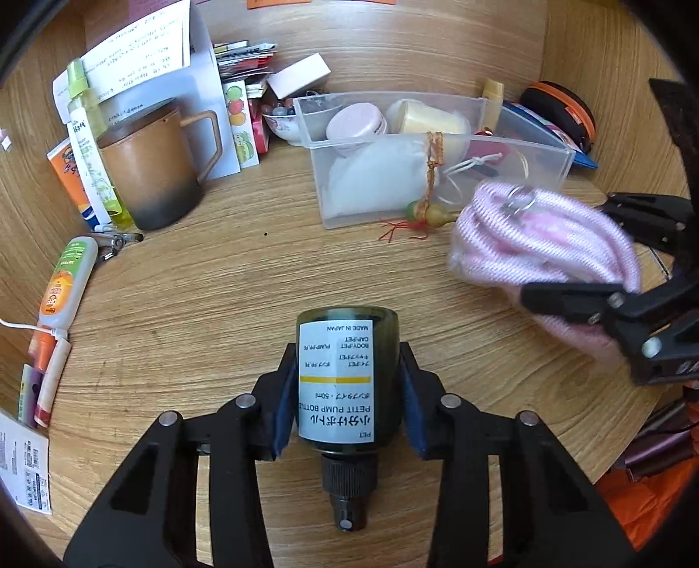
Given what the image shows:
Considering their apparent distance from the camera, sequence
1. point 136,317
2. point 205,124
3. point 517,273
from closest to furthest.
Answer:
point 517,273 < point 136,317 < point 205,124

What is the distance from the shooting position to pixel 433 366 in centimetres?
13.6

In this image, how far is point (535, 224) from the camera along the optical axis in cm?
11.8

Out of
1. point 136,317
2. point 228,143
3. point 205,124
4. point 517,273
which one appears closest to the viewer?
point 517,273

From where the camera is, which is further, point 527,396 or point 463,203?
point 463,203

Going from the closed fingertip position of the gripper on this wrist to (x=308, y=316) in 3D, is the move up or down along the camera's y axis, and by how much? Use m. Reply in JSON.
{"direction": "up", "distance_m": 0.022}

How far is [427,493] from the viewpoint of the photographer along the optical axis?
0.304ft

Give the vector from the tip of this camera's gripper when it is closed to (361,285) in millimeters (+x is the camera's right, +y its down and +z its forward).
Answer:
(8, -34, 41)

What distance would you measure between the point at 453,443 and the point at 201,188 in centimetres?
29.8

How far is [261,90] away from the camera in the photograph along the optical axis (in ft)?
0.744

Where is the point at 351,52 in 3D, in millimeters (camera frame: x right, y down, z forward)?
(3, -336, 284)

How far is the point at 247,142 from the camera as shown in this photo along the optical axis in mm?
263

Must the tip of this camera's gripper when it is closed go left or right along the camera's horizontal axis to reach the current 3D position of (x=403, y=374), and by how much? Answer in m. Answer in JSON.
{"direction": "right", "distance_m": 0.021}

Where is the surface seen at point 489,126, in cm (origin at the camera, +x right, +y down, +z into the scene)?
(19.2, -21.5, 28.7)

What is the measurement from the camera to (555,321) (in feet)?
0.346

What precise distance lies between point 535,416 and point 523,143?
0.678 feet

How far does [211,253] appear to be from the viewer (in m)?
0.194

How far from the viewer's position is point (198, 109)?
20.5 centimetres

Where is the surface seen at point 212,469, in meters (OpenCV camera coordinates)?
(-0.034, 0.046, 0.048)

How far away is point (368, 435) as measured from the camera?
0.078 metres

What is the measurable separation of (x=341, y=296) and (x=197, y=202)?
0.194 meters

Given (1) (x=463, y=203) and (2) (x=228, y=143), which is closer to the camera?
(1) (x=463, y=203)

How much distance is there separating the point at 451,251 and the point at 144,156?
9.87 inches

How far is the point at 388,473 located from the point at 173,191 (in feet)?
0.894

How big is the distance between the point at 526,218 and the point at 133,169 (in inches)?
11.58

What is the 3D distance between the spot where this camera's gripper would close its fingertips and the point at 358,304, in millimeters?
39

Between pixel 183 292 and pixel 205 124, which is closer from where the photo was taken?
pixel 183 292
